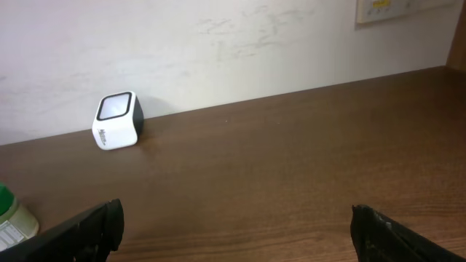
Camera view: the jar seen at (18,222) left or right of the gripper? left
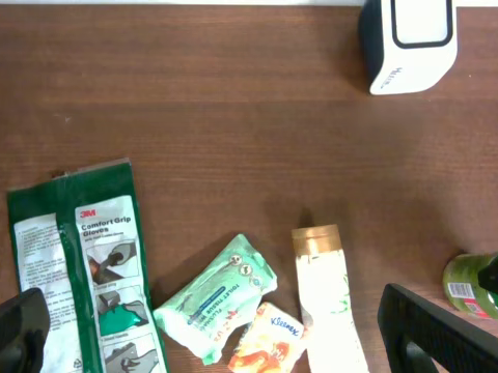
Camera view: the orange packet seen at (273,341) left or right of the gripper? right
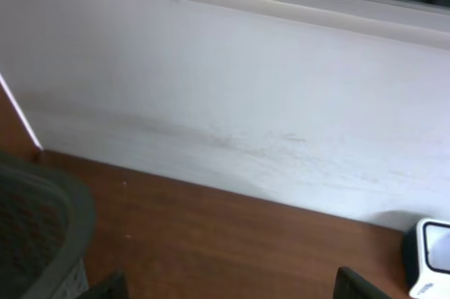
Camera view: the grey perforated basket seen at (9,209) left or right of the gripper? left
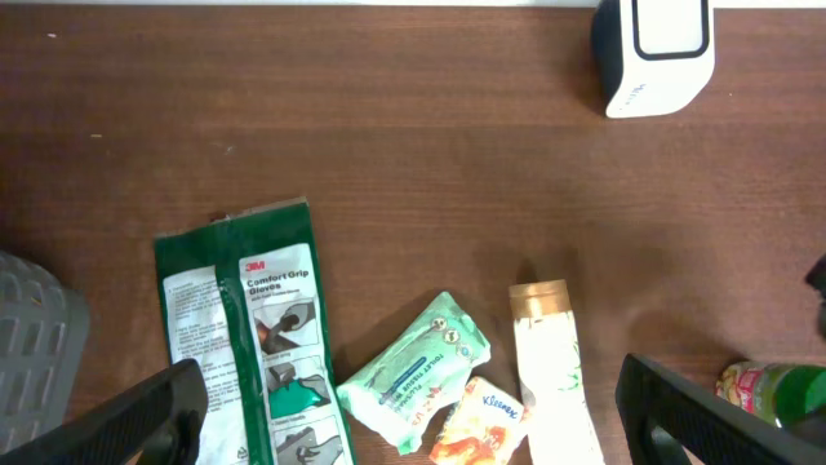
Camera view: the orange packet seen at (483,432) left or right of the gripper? right
